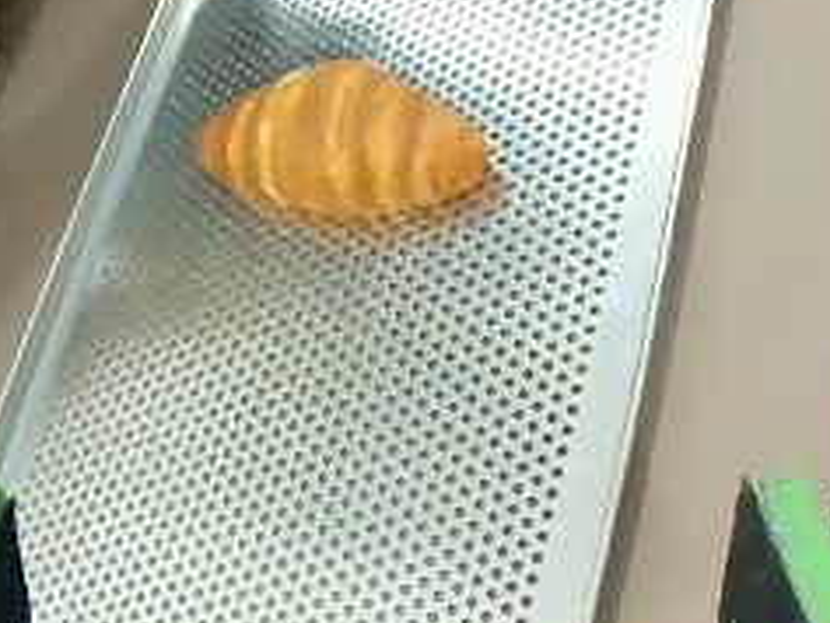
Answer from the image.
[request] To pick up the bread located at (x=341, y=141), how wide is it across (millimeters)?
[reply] 72 mm
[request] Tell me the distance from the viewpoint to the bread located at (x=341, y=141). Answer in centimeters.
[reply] 52.9 cm
